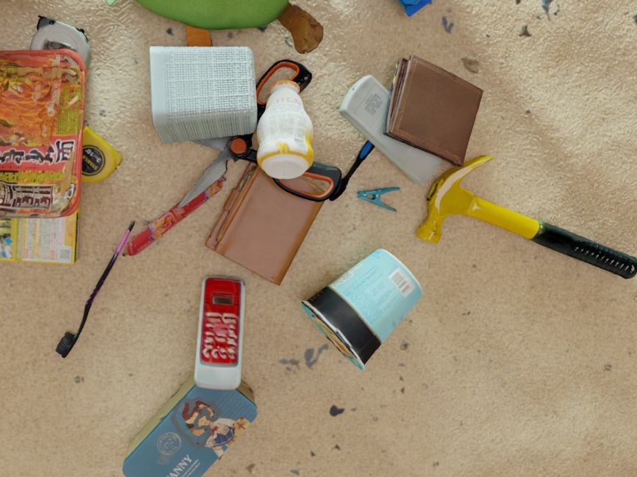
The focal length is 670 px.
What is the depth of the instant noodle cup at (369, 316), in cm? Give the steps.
Endpoints: (328, 340), (408, 268)
True span ≈ 13.1 cm
Apparent span = √((408 − 328)² + (340 − 268)²) = 108 px
Depth = focal length × true span / apparent span = 670 × 13.1 / 108 = 81.3 cm
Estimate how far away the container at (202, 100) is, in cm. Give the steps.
Endpoints: (150, 94), (256, 94)
True span ≈ 11.7 cm
Apparent span = 256 − 150 = 106 px
Depth = focal length × true span / apparent span = 670 × 11.7 / 106 = 74.0 cm
